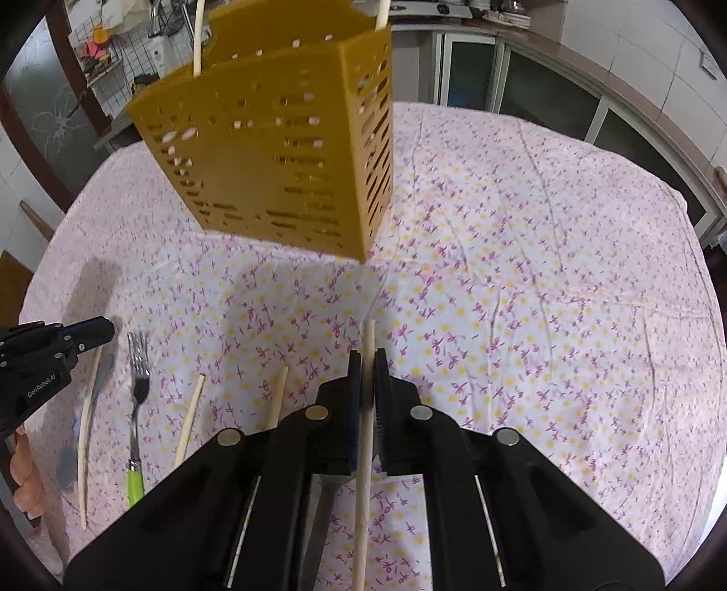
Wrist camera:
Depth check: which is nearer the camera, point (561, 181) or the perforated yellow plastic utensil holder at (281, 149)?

the perforated yellow plastic utensil holder at (281, 149)

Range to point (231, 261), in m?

0.19m

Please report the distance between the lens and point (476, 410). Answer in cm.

13cm

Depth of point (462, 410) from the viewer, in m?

0.13m

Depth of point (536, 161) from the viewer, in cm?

22cm

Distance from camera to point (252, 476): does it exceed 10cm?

no

